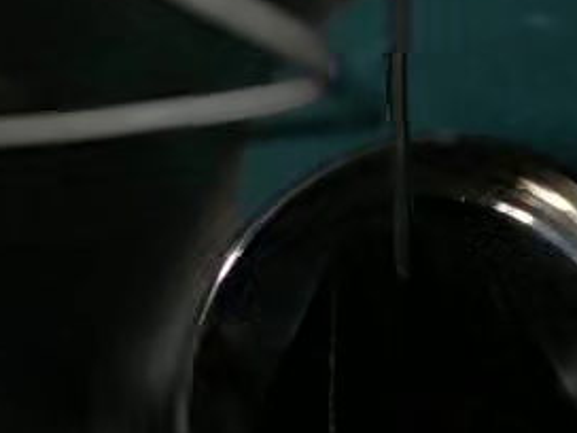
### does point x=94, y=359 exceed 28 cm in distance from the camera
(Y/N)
Y

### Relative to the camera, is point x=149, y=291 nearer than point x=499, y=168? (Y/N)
N

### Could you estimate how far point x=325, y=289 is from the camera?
9.2 cm

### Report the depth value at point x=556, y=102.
41.2 cm

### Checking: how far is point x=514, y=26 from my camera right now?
43.6 cm

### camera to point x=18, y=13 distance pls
35.3 cm

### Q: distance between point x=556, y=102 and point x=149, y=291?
21.8 cm

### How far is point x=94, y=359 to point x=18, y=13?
15.3 cm

